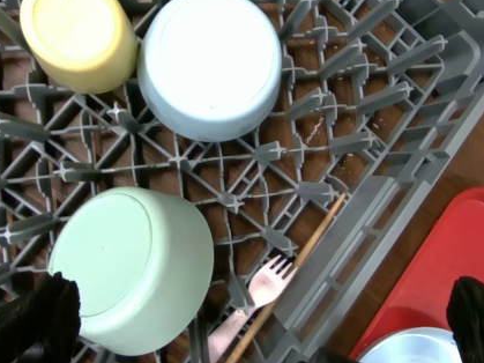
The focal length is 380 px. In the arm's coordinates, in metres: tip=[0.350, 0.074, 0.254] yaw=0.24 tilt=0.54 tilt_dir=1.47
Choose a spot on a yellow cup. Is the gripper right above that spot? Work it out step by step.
Yellow cup: pixel (76, 28)
Spot straight below the gripper: (211, 224)
Error right in the picture ≈ -0.085 m
Error up in the picture ≈ 0.121 m
Picture right, in the arm's axes = (cos(yaw), sin(yaw)) = (cos(0.24), sin(0.24)) = (0.971, 0.238)
Picture up, in the arm's axes = (-sin(yaw), cos(yaw)) = (-0.238, 0.971)
Move = error right × picture right + error up × picture up = -0.085 × (0.971, 0.238) + 0.121 × (-0.238, 0.971) = (-0.111, 0.097) m
New position = tip + move = (0.350, 0.074) + (-0.111, 0.097) = (0.239, 0.171) m
Length of the move = √((-0.111)² + 0.097²) = 0.147 m
Lined up (within 0.02 m)? 0.147 ≥ 0.02, so no
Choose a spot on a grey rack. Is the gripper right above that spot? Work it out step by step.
Grey rack: pixel (403, 36)
Spot straight below the gripper: (211, 224)
Error right in the picture ≈ 0.198 m
Error up in the picture ≈ 0.186 m
Picture right, in the arm's axes = (cos(yaw), sin(yaw)) = (cos(0.24), sin(0.24)) = (0.971, 0.238)
Picture up, in the arm's axes = (-sin(yaw), cos(yaw)) = (-0.238, 0.971)
Move = error right × picture right + error up × picture up = 0.198 × (0.971, 0.238) + 0.186 × (-0.238, 0.971) = (0.148, 0.228) m
New position = tip + move = (0.350, 0.074) + (0.148, 0.228) = (0.498, 0.302) m
Length of the move = √(0.148² + 0.228²) = 0.272 m
Lined up (within 0.02 m)? 0.272 ≥ 0.02, so no
